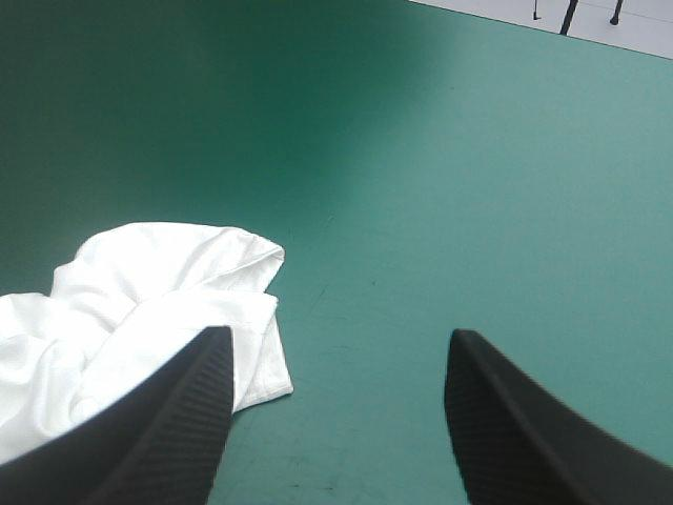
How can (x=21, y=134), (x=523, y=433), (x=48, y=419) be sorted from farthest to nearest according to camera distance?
(x=21, y=134) > (x=48, y=419) > (x=523, y=433)

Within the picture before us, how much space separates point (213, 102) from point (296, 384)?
0.942ft

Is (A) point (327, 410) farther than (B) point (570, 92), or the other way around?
(B) point (570, 92)

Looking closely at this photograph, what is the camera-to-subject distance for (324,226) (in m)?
0.42

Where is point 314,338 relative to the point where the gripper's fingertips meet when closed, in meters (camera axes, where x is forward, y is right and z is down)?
(0.236, -0.015, 0.044)

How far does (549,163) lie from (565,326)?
16.9cm

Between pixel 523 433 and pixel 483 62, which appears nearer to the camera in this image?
pixel 523 433

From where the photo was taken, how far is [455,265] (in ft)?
1.32

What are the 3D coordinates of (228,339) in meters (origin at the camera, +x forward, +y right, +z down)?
(0.114, -0.023, 0.024)

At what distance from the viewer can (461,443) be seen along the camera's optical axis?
0.11 m

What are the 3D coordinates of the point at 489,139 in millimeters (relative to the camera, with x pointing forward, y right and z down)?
(496, 146, -84)

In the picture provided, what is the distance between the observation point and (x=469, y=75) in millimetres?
553

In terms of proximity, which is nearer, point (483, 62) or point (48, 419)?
point (48, 419)

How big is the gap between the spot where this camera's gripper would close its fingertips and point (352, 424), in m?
0.22

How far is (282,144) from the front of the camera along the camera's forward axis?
471 millimetres

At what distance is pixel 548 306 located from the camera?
0.39 metres

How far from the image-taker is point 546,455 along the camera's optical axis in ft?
0.24

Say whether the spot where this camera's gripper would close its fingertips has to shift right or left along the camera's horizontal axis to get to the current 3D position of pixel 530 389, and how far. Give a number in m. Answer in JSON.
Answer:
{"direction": "right", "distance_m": 0.033}

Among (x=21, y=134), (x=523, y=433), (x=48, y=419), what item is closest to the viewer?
(x=523, y=433)

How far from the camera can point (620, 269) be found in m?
0.41

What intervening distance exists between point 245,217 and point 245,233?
0.059 ft

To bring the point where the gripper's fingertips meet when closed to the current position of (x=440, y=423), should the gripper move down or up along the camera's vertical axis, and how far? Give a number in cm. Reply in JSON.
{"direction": "down", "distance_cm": 9.1}

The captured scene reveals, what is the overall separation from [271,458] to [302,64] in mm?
385

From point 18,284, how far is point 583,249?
16.70 inches

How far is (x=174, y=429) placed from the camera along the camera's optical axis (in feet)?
0.27

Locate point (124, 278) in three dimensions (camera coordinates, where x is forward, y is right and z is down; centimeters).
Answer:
(37.4, -15.1, 3.6)

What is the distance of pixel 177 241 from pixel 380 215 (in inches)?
6.38
